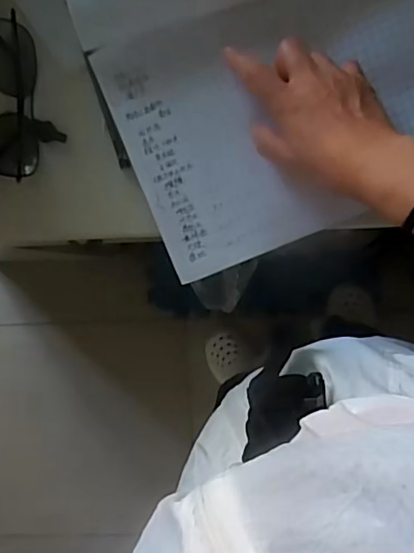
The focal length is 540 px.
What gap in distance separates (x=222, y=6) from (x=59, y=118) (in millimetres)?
174

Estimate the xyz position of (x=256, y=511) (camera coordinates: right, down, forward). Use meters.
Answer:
(0.020, 0.095, 0.204)

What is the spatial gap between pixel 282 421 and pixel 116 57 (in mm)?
353

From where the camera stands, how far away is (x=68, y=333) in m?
1.664

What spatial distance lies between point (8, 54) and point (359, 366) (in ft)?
1.297

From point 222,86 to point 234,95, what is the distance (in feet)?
0.040

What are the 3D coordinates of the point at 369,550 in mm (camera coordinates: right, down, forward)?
(57, 95, 172)

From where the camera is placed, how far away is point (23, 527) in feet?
5.268

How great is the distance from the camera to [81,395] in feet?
5.661

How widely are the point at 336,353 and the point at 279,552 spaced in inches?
9.76

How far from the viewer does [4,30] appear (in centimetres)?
51.0

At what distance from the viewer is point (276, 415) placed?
0.329m

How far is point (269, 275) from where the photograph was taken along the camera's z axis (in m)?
1.353

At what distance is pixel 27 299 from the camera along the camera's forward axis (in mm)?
1608

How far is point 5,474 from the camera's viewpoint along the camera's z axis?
1.593 metres

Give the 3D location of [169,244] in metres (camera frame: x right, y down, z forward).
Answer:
(-0.030, -0.023, 0.490)

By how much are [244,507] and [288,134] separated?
0.303m

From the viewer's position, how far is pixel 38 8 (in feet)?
1.742
